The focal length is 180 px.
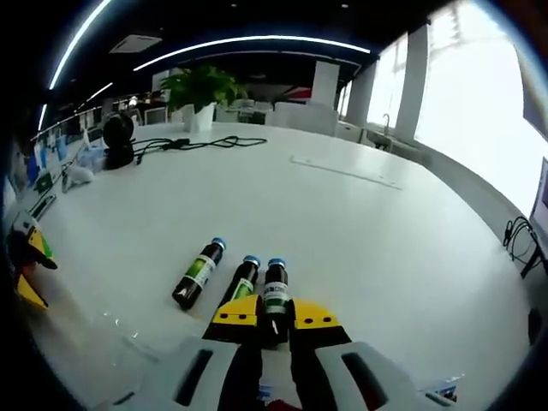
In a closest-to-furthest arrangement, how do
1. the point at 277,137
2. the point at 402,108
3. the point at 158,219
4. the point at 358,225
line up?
the point at 158,219 < the point at 358,225 < the point at 277,137 < the point at 402,108

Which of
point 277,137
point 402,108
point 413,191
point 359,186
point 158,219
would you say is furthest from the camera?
point 402,108

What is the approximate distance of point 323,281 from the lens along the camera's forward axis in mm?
149

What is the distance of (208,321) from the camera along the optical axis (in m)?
0.104

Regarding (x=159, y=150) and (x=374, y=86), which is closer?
(x=159, y=150)

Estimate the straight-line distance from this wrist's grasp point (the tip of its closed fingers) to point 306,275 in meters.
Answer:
0.029

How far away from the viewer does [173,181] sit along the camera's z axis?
27.1 centimetres

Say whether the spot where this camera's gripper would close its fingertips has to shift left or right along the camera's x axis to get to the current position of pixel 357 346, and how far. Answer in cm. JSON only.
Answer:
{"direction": "right", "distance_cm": 1.9}

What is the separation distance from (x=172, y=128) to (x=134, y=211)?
857 mm

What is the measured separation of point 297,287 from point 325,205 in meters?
0.152

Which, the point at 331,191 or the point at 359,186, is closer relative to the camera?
the point at 331,191

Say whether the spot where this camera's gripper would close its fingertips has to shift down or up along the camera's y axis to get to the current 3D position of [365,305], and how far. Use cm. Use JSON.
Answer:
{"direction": "down", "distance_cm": 2.6}

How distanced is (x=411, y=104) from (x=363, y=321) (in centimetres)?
256.4

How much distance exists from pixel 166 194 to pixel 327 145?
59.8cm

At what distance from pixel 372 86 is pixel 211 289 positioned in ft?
15.212

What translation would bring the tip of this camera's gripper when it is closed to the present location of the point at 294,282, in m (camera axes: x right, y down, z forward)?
(-0.001, 0.006, 0.019)

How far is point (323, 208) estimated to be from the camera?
10.01 inches

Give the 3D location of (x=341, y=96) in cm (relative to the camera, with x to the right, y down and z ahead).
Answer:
(195.2, -375.4, 486.1)

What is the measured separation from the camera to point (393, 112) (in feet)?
6.900

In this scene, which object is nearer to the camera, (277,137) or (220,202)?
(220,202)

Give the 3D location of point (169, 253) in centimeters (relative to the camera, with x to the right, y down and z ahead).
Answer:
(-11.0, 4.3, 14.9)

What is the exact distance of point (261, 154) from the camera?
0.440 m

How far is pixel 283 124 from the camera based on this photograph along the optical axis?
132.4cm

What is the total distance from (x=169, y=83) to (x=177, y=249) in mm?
748

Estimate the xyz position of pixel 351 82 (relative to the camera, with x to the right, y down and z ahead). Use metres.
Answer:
(2.346, -4.310, 4.645)

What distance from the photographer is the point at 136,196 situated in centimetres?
22.0

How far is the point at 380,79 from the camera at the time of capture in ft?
8.358
